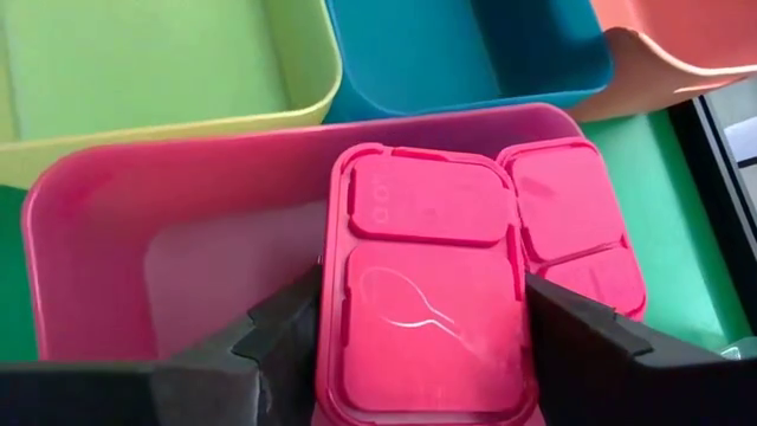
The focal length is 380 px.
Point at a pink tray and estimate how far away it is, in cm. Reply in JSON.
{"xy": [424, 348], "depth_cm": 7.6}
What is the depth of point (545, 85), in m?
0.209
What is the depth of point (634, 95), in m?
0.202
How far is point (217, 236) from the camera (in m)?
0.166
